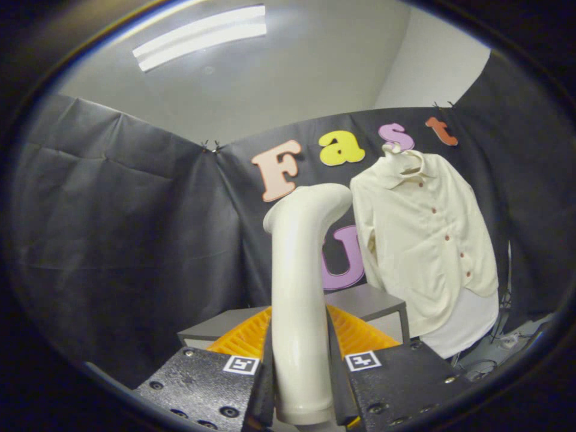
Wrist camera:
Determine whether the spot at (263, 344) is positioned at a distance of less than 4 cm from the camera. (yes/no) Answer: no
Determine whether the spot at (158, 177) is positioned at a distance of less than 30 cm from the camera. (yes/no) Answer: no
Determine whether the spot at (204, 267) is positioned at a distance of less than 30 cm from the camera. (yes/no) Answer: no
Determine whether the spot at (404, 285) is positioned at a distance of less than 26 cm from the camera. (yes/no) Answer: no
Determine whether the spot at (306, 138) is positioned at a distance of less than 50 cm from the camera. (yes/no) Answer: no
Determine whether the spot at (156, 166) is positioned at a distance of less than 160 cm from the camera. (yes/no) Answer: yes
